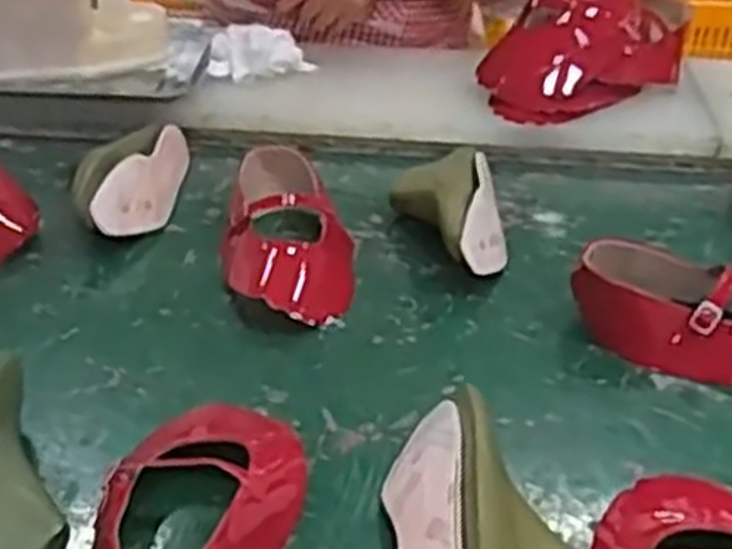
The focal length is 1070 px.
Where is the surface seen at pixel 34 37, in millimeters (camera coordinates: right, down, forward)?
(-411, -294, 1313)

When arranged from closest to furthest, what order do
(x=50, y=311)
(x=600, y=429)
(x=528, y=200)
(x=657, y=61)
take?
(x=600, y=429), (x=50, y=311), (x=528, y=200), (x=657, y=61)

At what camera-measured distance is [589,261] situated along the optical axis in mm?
953

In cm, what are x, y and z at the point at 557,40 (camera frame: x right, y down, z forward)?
(23.3, -28.6, 133.7)

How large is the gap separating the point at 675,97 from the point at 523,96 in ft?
0.63

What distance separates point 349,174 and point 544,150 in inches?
9.27

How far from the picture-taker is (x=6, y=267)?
103.6 cm

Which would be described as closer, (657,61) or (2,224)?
(2,224)

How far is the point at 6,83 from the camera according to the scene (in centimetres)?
131.5

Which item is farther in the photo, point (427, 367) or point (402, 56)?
point (402, 56)

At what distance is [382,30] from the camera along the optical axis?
152.0 centimetres

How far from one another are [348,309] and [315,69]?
1.774 feet

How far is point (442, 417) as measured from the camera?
774 millimetres

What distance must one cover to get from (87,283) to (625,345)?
1.667 feet

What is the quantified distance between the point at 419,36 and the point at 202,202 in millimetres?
565

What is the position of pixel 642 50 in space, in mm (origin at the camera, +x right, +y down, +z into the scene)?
(354, -286, 1404)

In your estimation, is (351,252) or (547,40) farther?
(547,40)

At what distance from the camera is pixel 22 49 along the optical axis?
1320 mm

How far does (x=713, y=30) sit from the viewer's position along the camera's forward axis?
7.289ft

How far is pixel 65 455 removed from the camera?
0.79 m

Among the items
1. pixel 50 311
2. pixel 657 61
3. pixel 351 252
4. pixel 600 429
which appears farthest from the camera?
pixel 657 61

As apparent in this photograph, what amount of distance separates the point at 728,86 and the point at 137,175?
0.78 m

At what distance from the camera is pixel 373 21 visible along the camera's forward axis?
4.939ft
